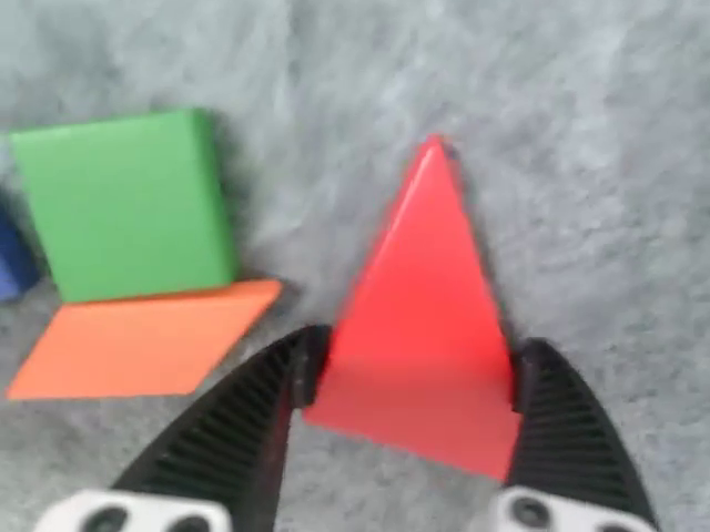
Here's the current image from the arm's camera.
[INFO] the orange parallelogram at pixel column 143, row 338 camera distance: 4.4 inches.
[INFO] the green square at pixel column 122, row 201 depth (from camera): 3.8 inches.
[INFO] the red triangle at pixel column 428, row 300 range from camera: 4.2 inches.
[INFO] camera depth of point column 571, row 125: 3.6 inches.
